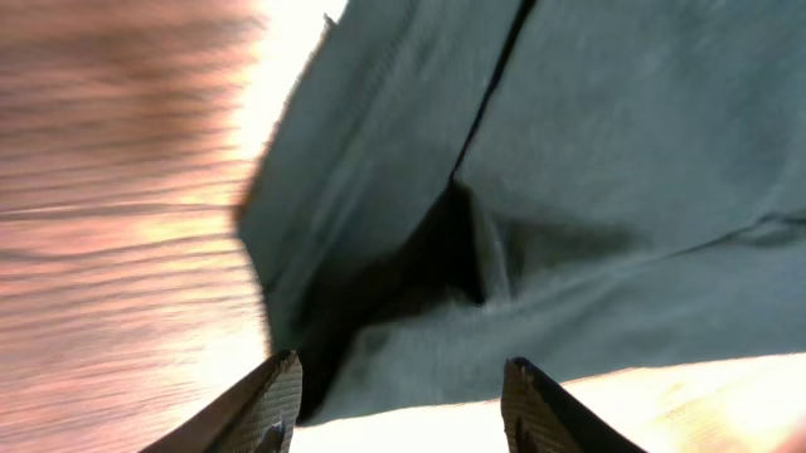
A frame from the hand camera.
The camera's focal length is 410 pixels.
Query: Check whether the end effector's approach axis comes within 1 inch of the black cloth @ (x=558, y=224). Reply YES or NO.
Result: NO
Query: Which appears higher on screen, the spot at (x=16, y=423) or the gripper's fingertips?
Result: the gripper's fingertips
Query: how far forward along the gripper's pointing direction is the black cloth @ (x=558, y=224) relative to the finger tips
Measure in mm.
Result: 90 millimetres
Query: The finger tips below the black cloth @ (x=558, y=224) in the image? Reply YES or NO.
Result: YES
